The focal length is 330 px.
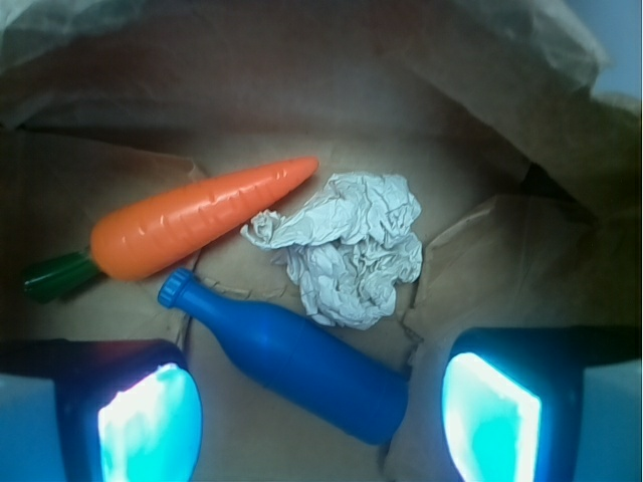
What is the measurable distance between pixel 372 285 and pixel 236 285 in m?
0.065

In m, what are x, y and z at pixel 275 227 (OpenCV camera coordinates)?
(-0.010, -0.006, 0.117)

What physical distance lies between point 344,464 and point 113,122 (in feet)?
0.636

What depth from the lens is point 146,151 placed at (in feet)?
0.480

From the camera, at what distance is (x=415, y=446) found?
153 millimetres

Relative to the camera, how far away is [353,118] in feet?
0.472

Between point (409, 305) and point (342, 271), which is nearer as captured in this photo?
point (342, 271)

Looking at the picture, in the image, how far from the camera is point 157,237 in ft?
0.409

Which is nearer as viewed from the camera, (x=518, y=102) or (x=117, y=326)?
(x=518, y=102)

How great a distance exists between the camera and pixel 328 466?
157mm

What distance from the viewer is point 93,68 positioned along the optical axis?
0.384 ft

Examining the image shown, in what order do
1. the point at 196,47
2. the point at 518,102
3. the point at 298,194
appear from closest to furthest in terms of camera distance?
1. the point at 518,102
2. the point at 196,47
3. the point at 298,194

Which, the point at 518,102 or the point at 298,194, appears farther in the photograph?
the point at 298,194

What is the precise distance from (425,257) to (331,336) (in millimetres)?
54

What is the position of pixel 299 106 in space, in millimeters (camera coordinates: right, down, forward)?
(-2, -59, 141)

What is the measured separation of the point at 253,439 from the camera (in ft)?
0.509

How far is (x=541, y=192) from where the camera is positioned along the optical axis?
143mm

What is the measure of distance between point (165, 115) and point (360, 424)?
154mm

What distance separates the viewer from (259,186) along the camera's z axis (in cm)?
12.7

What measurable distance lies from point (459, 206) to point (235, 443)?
6.04 inches

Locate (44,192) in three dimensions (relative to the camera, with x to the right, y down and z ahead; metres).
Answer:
(-0.121, -0.025, 0.145)

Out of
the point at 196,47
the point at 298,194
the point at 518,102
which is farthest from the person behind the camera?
the point at 298,194

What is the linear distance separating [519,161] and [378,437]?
134 mm
